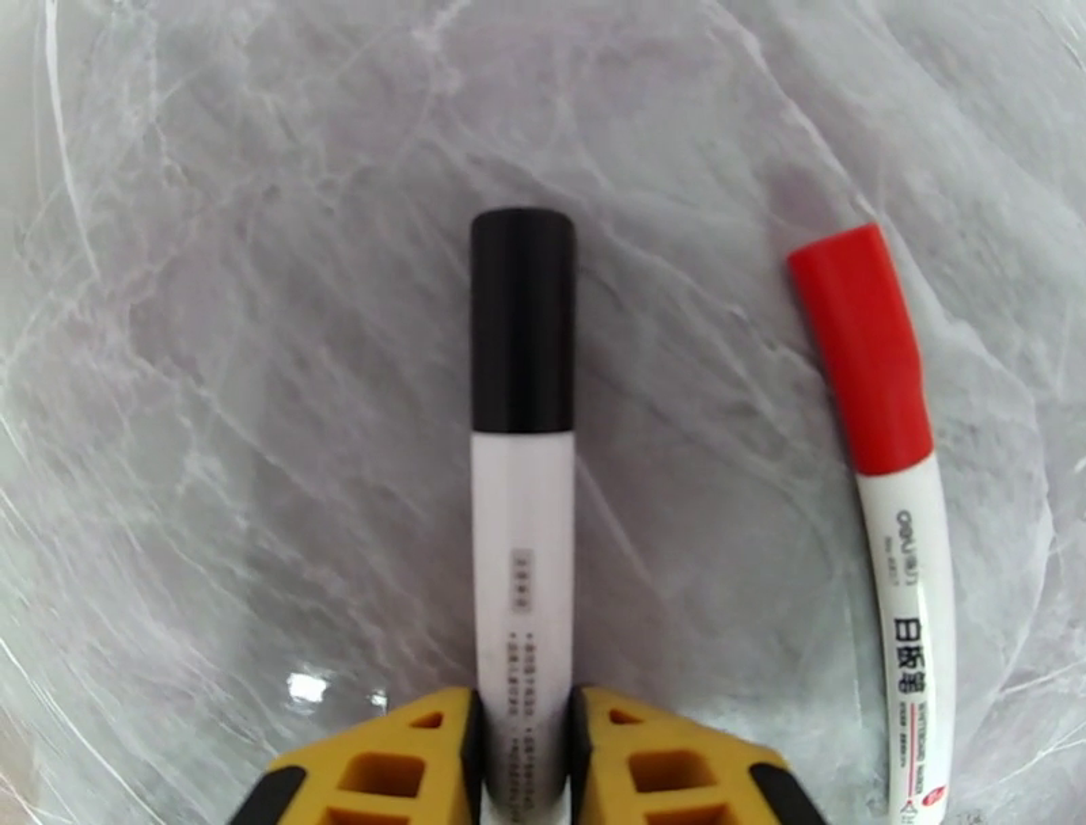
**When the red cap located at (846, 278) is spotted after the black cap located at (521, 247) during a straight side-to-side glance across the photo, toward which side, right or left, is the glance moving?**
Right.

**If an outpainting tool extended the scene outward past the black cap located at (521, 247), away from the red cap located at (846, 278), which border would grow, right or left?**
Left.

